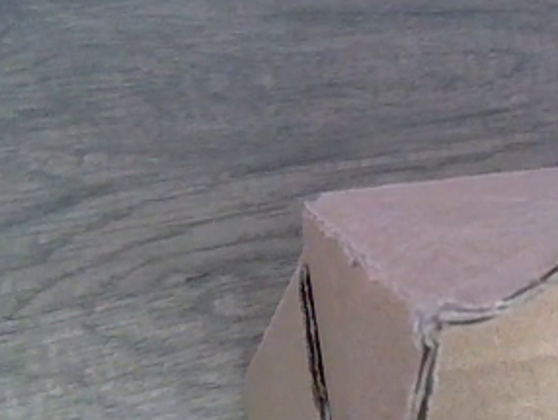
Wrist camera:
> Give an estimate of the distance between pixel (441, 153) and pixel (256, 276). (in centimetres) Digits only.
9.2
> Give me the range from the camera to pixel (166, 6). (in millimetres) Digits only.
320
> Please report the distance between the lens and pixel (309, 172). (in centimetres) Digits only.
30.5
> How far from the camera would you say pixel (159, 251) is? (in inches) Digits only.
11.5
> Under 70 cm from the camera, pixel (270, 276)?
Yep
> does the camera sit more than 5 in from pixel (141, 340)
Yep
